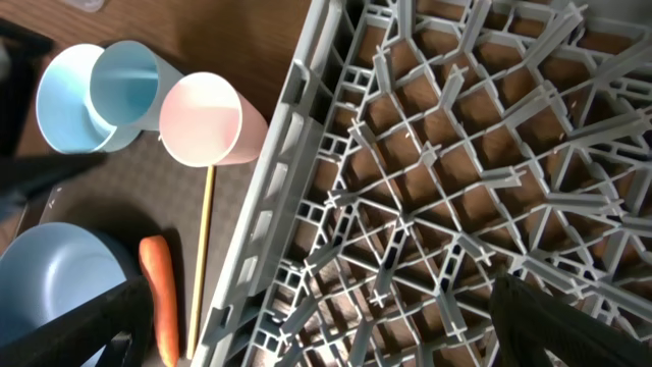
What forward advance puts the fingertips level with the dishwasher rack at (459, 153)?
That'd be 206 mm.
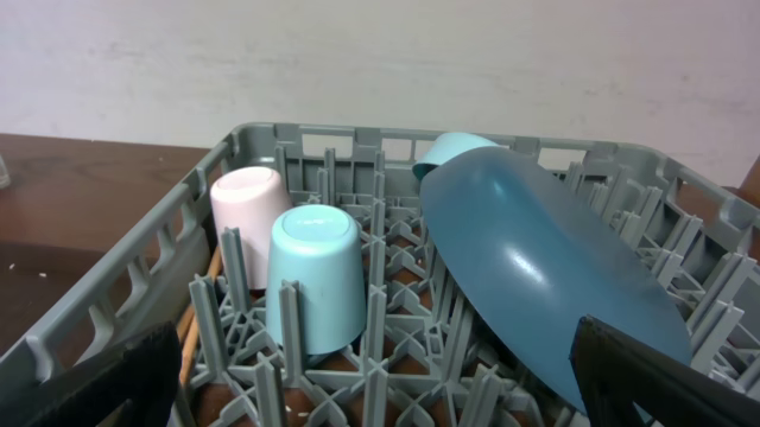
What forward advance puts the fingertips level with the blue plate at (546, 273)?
That'd be 82 mm.
